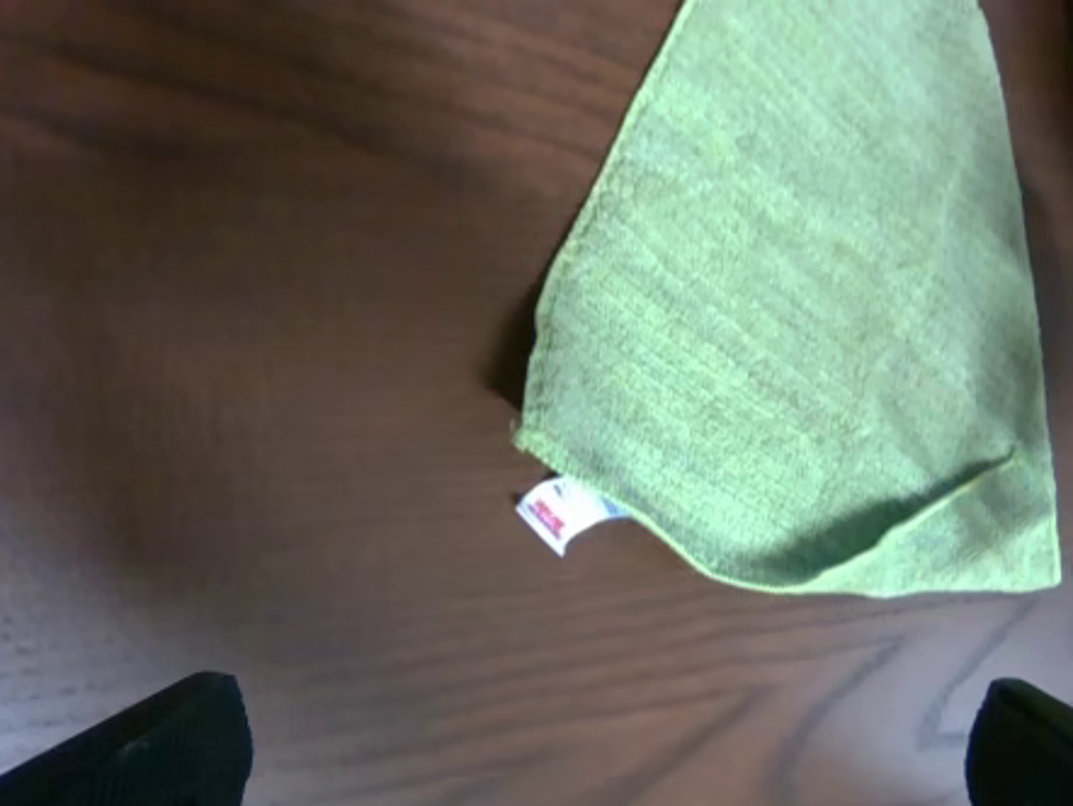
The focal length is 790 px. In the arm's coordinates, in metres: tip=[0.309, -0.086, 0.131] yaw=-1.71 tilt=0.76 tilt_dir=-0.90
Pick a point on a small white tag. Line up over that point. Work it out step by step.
Small white tag: pixel (564, 508)
Where the gripper would land: (308, 589)
Offset right in the picture ≈ 0.080 m
Offset up in the picture ≈ 0.021 m
Picture right, in the arm's axes = (cos(yaw), sin(yaw)) = (cos(-1.71), sin(-1.71)) = (-0.139, -0.990)
Picture up, in the arm's axes = (-sin(yaw), cos(yaw)) = (0.990, -0.139)
Move = offset right × picture right + offset up × picture up = 0.080 × (-0.139, -0.990) + 0.021 × (0.990, -0.139) = (0.010, -0.082) m
Goal = tip + move = (0.309, -0.086) + (0.010, -0.082) = (0.319, -0.168) m
Length of the move = √(0.010² + (-0.082)²) = 0.083 m
Lined up before moving (within 0.02 m)? 0.083 ≥ 0.02, so no
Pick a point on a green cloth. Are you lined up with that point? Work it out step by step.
Green cloth: pixel (785, 387)
Where the gripper would land: (308, 589)
Offset right in the picture ≈ 0.176 m
Offset up in the picture ≈ 0.068 m
Picture right, in the arm's axes = (cos(yaw), sin(yaw)) = (cos(-1.71), sin(-1.71)) = (-0.139, -0.990)
Picture up, in the arm's axes = (-sin(yaw), cos(yaw)) = (0.990, -0.139)
Move = offset right × picture right + offset up × picture up = 0.176 × (-0.139, -0.990) + 0.068 × (0.990, -0.139) = (0.043, -0.184) m
Goal = tip + move = (0.309, -0.086) + (0.043, -0.184) = (0.352, -0.270) m
Length of the move = √(0.043² + (-0.184)²) = 0.189 m
Lined up (within 0.02 m)? 0.189 ≥ 0.02, so no
